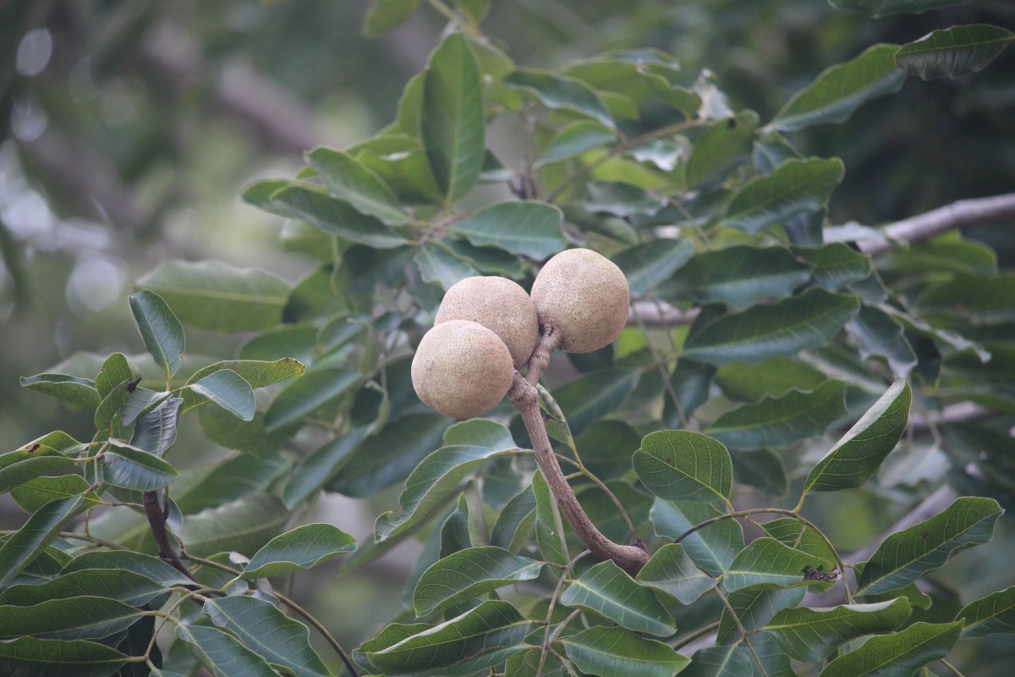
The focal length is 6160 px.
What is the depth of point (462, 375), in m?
2.920
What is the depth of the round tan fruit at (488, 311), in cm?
295.4
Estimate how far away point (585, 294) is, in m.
2.964
